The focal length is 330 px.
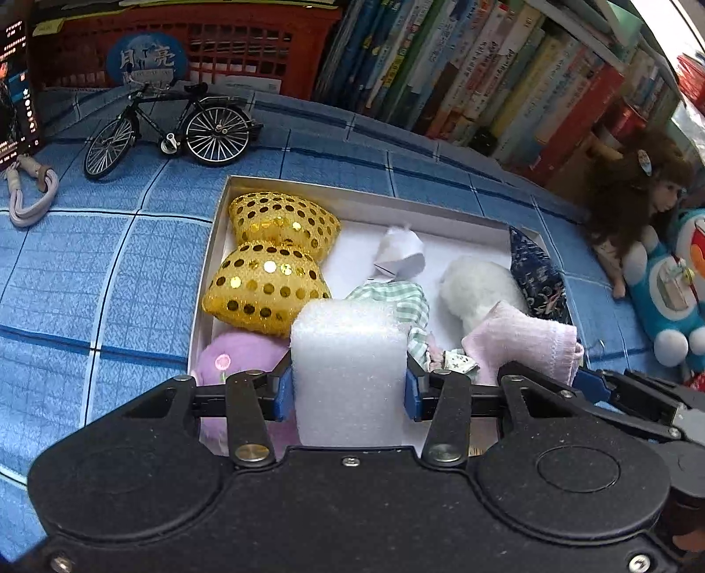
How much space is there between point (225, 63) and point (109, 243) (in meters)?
0.207

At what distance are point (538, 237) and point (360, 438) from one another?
28.3 cm

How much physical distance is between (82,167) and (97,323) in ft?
0.554

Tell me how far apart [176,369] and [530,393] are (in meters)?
0.184

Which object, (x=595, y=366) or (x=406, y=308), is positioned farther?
(x=595, y=366)

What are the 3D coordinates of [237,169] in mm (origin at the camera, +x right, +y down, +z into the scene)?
(-103, -98, 274)

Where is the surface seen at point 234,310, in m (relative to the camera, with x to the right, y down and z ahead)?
(-0.063, 0.017, 0.169)

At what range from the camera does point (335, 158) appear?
1.042 ft

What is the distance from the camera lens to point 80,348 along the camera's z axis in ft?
0.516

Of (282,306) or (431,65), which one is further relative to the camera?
(431,65)

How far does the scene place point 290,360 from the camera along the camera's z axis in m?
0.129

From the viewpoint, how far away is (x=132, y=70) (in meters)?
0.240

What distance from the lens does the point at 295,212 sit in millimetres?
217

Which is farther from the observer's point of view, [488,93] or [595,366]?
[488,93]

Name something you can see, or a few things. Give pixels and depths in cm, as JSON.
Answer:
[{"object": "box", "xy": [211, 264], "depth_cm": 19.2}, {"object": "foam block", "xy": [347, 361], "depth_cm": 12.3}]

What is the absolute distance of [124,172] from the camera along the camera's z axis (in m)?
0.233

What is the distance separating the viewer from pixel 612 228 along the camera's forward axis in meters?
0.370

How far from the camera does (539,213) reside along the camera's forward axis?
0.388 meters
